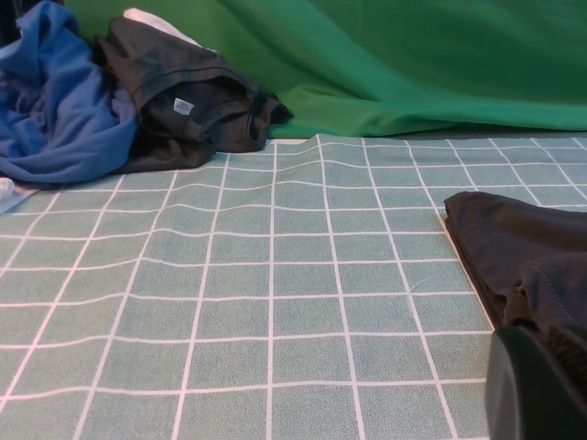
Operator: What depth would a depth sensor at the camera report for the spot at pixel (25, 257)? Give it in cm.
Robot: Around 42.2 cm
Operator: Not the pixel distance, the real one: how far is the spot at pixel (25, 257) from the spot at pixel (553, 51)? Give it in cm.
Robot: Around 56.7 cm
Operator: Tell me which of the spot at pixel (449, 65) and the spot at pixel (140, 181) sits nearer to the lens.
Robot: The spot at pixel (140, 181)
Operator: Say whether the spot at pixel (474, 159) is located less than 30 cm from the camera that shot this. (Y/N)
Robot: N
Operator: For the spot at pixel (232, 404) and the spot at pixel (553, 51), whose distance to the camera is larger?
Robot: The spot at pixel (553, 51)
